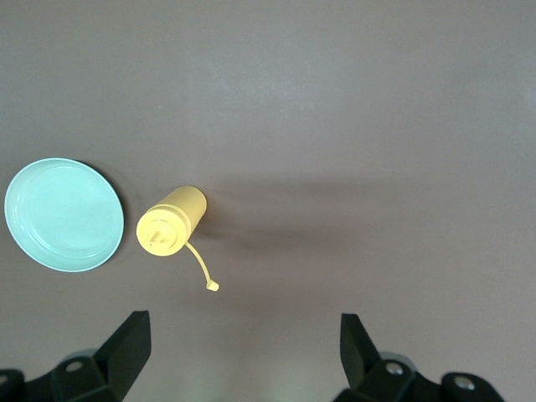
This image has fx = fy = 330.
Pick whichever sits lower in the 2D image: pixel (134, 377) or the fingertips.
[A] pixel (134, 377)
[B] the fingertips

[A] pixel (134, 377)

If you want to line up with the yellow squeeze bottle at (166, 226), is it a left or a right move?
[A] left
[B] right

[A] left

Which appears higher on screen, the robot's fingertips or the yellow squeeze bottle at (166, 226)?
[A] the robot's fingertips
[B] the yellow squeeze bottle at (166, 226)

[B] the yellow squeeze bottle at (166, 226)

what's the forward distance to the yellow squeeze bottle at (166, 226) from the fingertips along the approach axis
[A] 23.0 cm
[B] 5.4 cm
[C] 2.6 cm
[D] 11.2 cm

[A] 23.0 cm

